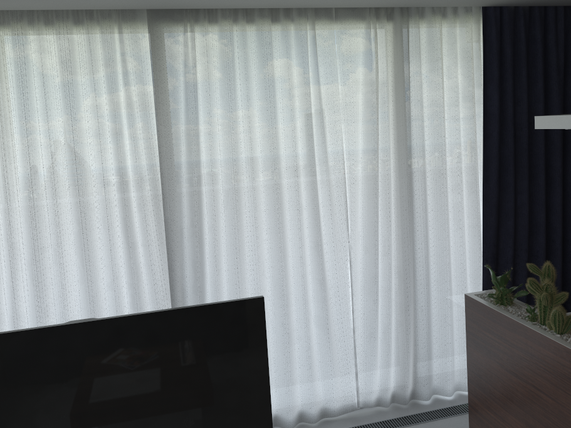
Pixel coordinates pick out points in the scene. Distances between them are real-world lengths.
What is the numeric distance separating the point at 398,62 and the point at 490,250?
138cm

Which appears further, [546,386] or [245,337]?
[546,386]

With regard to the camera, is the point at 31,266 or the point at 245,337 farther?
the point at 31,266

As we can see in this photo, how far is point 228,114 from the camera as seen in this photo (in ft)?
10.3

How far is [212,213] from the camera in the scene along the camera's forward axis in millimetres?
3239

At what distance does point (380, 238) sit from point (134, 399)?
2.03 m

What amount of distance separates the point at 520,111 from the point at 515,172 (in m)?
0.40

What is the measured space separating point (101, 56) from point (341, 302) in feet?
6.70

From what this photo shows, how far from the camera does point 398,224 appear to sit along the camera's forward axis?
3.57 meters

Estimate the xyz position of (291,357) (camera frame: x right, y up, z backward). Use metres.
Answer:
(0.04, -0.88, -3.47)

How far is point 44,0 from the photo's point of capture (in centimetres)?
260

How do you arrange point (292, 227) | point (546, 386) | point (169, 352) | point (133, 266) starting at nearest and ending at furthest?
point (169, 352) → point (546, 386) → point (133, 266) → point (292, 227)

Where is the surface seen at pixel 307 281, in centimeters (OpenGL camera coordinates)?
(14, -42, -345)

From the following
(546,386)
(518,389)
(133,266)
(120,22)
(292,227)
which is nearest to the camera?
(546,386)

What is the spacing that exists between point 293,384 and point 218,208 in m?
1.19

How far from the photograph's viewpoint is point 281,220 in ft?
10.9

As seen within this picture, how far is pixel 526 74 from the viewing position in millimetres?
3514

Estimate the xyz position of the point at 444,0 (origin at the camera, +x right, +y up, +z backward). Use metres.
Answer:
(0.92, 1.24, -3.12)

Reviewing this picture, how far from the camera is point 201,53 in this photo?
3116 mm

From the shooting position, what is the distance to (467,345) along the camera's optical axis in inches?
115

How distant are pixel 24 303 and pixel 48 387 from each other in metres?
1.44

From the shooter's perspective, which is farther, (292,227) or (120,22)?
(292,227)

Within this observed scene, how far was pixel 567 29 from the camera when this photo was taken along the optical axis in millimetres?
3596
